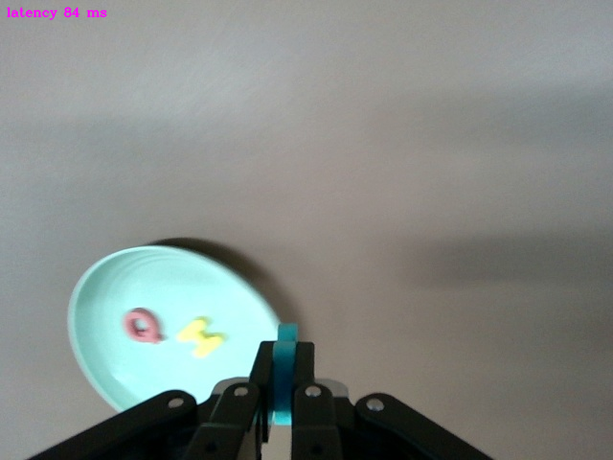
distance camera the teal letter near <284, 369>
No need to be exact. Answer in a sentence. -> The camera depth at the teal letter near <284, 369> is 140 mm.
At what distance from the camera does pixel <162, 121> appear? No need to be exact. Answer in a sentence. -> Pixel <162, 121> appears at a camera distance of 277 mm.
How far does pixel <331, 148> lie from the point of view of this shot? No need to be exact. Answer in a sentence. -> The camera depth at pixel <331, 148> is 262 mm.
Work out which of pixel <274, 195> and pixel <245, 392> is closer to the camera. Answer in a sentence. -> The nearer to the camera, of pixel <274, 195> and pixel <245, 392>, is pixel <245, 392>.
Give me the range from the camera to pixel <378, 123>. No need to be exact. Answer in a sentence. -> The camera sees pixel <378, 123> at a depth of 251 mm.
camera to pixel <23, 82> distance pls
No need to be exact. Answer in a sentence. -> The camera depth at pixel <23, 82> is 285 mm.
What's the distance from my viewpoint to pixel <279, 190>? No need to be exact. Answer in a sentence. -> Pixel <279, 190> appears at a camera distance of 279 mm.
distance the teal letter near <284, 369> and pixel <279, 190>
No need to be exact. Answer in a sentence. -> The estimated distance from pixel <279, 190> to the teal letter near <284, 369> is 163 mm.
